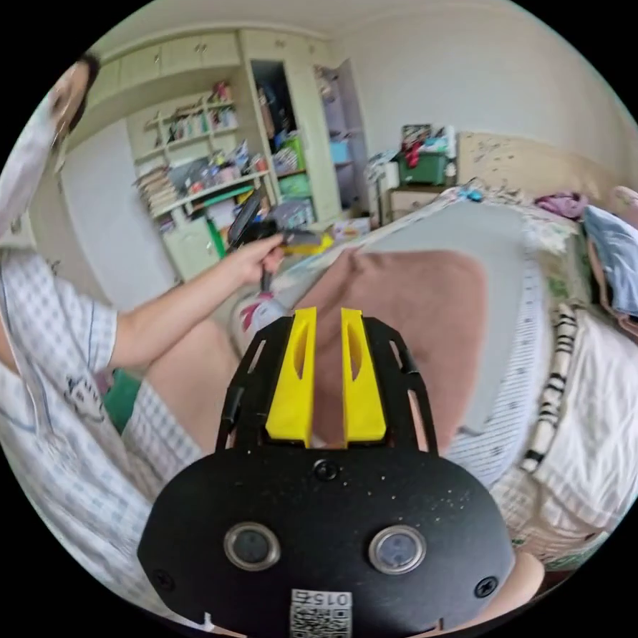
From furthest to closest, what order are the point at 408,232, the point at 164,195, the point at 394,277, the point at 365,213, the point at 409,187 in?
the point at 365,213
the point at 409,187
the point at 164,195
the point at 408,232
the point at 394,277

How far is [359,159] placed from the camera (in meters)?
2.456

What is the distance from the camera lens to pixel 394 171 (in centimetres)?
194.2

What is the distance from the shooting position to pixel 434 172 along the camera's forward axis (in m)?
1.666

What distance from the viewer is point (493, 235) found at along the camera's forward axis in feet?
2.064

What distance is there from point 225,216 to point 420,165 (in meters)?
2.452

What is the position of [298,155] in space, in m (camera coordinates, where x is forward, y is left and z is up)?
(2.113, 0.295, 2.128)

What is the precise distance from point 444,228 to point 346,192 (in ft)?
9.016

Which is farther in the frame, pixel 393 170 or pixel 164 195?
pixel 393 170

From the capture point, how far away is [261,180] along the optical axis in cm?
209.1

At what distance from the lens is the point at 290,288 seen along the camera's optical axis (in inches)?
20.85

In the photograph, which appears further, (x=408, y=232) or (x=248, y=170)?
(x=248, y=170)

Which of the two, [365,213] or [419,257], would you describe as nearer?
[419,257]

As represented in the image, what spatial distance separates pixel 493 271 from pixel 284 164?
2626 millimetres

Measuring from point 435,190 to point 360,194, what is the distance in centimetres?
150.5

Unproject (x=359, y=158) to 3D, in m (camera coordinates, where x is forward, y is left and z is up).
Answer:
(2.451, -0.604, 2.447)

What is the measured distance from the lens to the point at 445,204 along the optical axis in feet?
3.945

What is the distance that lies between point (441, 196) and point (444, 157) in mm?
644

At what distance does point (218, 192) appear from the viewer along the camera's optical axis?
1.892m

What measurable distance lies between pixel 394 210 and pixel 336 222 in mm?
744

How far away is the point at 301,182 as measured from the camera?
234.1cm

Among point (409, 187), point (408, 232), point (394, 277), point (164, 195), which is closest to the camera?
point (394, 277)

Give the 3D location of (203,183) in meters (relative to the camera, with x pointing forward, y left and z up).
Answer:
(1.731, 1.317, 1.491)
